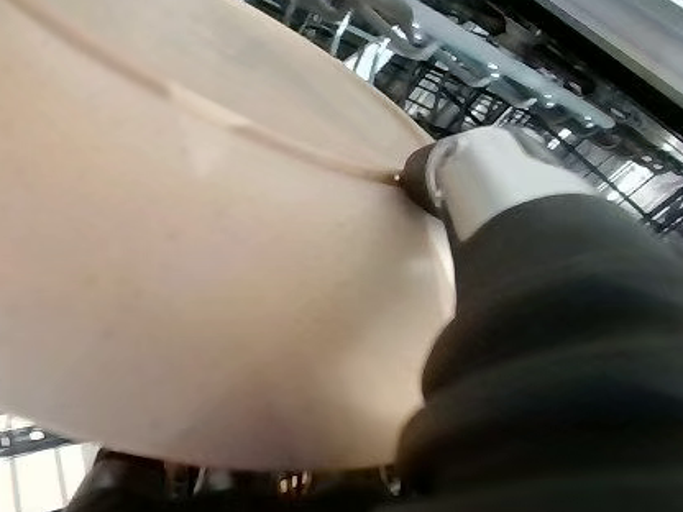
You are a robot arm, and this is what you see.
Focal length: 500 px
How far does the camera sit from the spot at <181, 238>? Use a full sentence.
The estimated depth of the spot at <181, 238> from the camera is 3 inches.
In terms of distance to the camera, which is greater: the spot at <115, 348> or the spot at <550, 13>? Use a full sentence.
For the spot at <115, 348> versus the spot at <550, 13>, the deeper object is the spot at <550, 13>.
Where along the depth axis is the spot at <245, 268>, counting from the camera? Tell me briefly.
The depth of the spot at <245, 268> is 3 inches.
